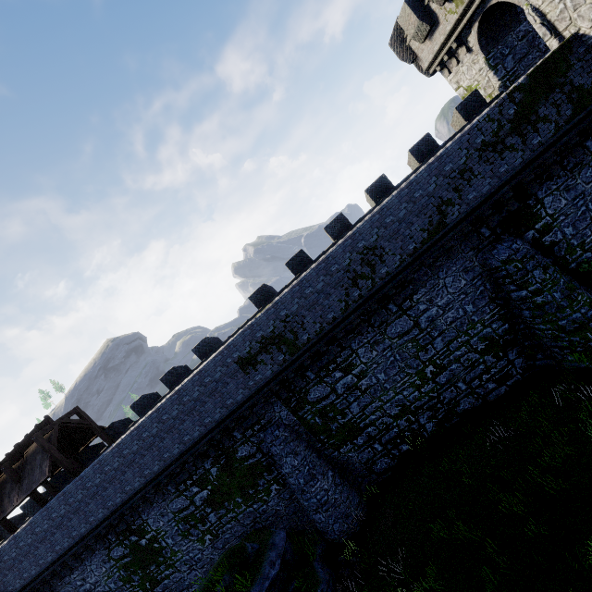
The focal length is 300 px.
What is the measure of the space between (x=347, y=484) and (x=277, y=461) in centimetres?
357

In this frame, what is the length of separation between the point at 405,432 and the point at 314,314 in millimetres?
7470

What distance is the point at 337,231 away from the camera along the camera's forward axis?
16.7m

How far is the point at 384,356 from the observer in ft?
45.5

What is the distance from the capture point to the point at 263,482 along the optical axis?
15.4 m

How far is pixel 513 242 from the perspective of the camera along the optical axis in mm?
12211

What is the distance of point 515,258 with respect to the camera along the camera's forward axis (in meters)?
12.0

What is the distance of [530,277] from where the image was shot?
11.8m

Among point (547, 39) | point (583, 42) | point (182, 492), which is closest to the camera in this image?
point (583, 42)

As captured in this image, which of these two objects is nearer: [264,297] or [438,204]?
[438,204]

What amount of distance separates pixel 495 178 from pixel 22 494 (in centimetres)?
2810

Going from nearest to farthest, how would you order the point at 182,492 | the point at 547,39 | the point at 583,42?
the point at 583,42
the point at 547,39
the point at 182,492

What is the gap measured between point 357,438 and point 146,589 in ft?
51.0

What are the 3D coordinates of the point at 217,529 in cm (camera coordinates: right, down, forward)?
(-425, 1271, 1611)

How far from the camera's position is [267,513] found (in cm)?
1573

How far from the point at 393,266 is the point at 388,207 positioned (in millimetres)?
2465

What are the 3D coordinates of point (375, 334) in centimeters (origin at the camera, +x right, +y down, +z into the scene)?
(366, 178, 1371)

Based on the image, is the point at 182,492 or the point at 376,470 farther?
the point at 182,492

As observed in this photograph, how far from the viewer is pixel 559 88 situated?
11133 millimetres

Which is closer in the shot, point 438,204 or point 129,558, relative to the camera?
point 438,204

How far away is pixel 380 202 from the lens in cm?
1602

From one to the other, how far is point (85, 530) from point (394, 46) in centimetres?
3261

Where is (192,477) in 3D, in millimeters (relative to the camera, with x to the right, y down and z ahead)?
(-5458, 9619, 15664)
